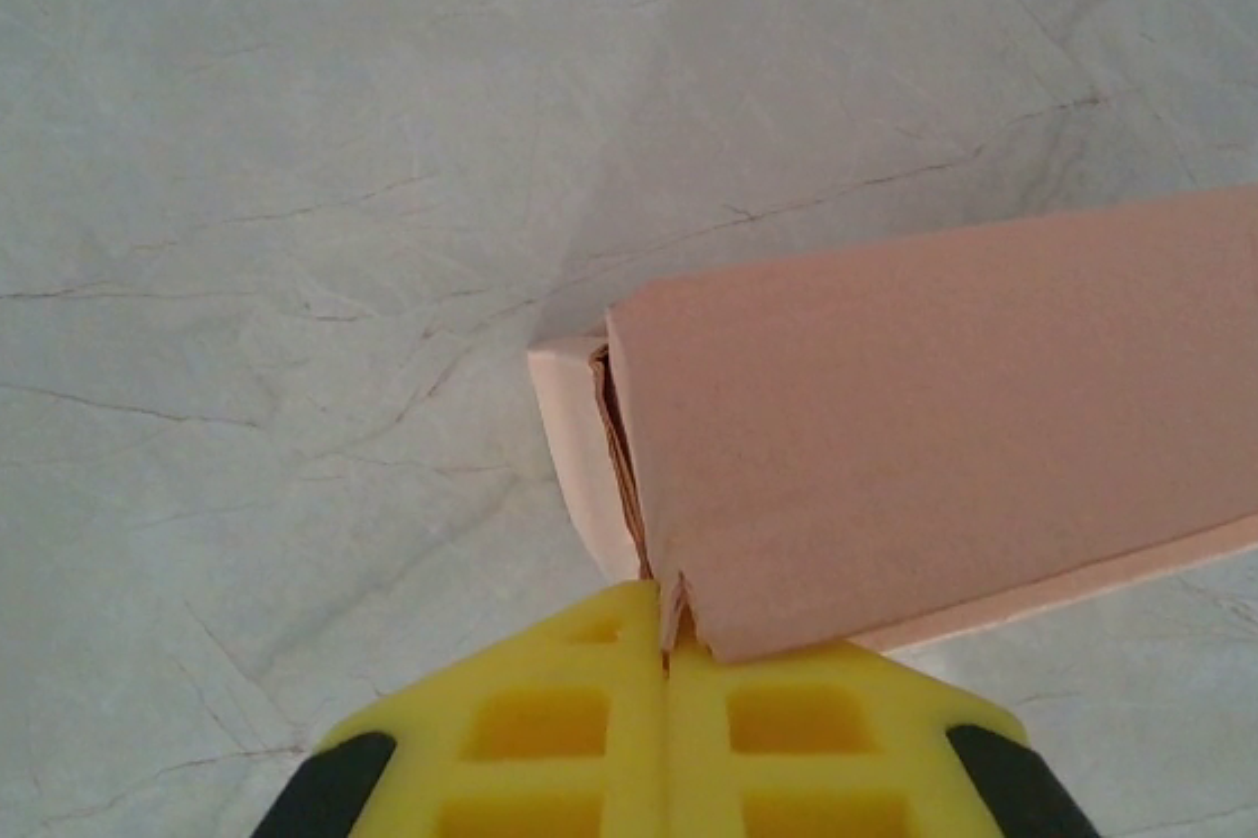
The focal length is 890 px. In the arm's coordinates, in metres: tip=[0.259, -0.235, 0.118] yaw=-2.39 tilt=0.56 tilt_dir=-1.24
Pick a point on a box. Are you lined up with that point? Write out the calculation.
Box: at (987, 412)
Going straight down, the gripper lands at: (547, 487)
Error right in the image ~ 0.034 m
Error up in the image ~ 0.023 m
Image right, in the arm's axes = (cos(yaw), sin(yaw)) = (cos(-2.39), sin(-2.39)) = (-0.731, -0.683)
Image up, in the arm's axes = (-sin(yaw), cos(yaw)) = (0.683, -0.731)
Move = error right * image right + error up * image up = 0.034 * (-0.731, -0.683) + 0.023 * (0.683, -0.731) = (-0.009, -0.040) m
New position = tip + move = (0.259, -0.235) + (-0.009, -0.040) = (0.250, -0.275) m
Distance to move = sqrt((-0.009)**2 + (-0.040)**2) = 0.041 m
Lined up (within 0.02 m)? 0.041 >= 0.02, so no
